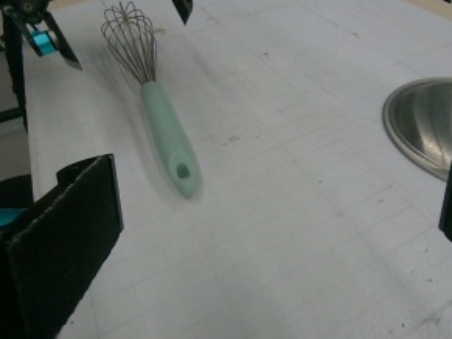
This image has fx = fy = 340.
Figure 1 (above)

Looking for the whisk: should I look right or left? left
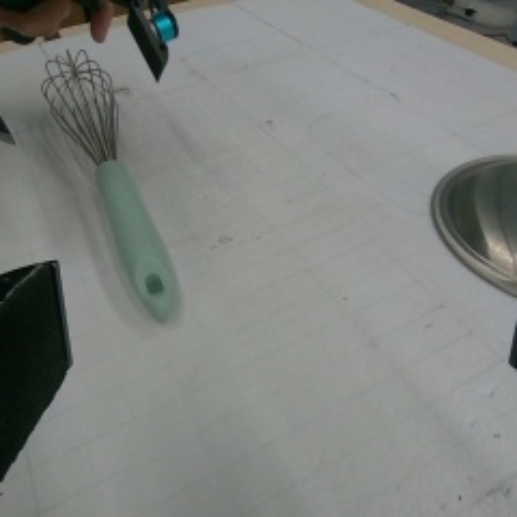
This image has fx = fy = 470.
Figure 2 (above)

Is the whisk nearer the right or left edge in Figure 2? left
